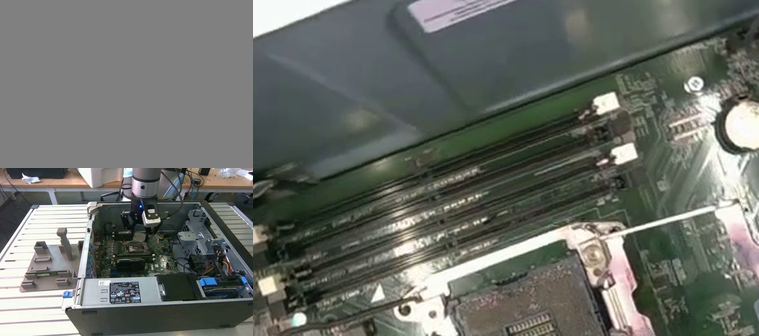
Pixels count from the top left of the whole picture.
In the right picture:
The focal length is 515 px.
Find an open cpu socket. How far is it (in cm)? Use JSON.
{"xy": [522, 318], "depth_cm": 21.4}
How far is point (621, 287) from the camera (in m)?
0.206
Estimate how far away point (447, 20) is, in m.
0.109
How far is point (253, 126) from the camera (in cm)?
13.0
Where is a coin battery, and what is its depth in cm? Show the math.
Location: (745, 124)
Edge pixels: (745, 96), (745, 153)
Size in the image = 153 − 96 = 57 px
Real size ≈ 2.3 cm
Distance = focal length × real size ÷ size in the image = 515 × 2.3 ÷ 57 = 20.8 cm
